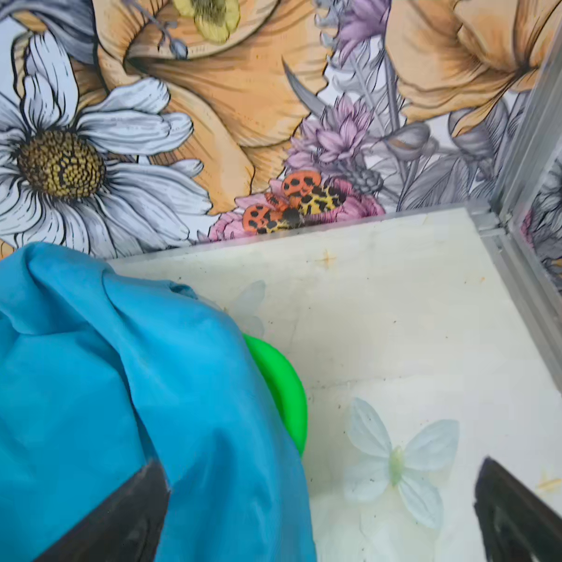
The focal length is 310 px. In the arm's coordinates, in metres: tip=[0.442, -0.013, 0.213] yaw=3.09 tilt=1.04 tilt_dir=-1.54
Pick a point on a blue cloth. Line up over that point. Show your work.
Blue cloth: at (96, 342)
Going straight down, the gripper lands at: (355, 498)
Offset right in the image ≈ -0.263 m
Offset up in the image ≈ 0.129 m
Image right, in the arm's axes = (cos(yaw), sin(yaw)) = (cos(3.09), sin(3.09)) = (-0.999, 0.052)
Image up, in the arm's axes = (-sin(yaw), cos(yaw)) = (-0.052, -0.999)
Move = offset right · image right + offset up · image up = -0.263 · (-0.999, 0.052) + 0.129 · (-0.052, -0.999) = (0.256, -0.143) m
Target = tip + move = (0.442, -0.013) + (0.256, -0.143) = (0.698, -0.156) m
Distance to move = √(0.256² + (-0.143)²) = 0.293 m
Lined up already (within 0.02 m)? 0.293 ≥ 0.02, so no
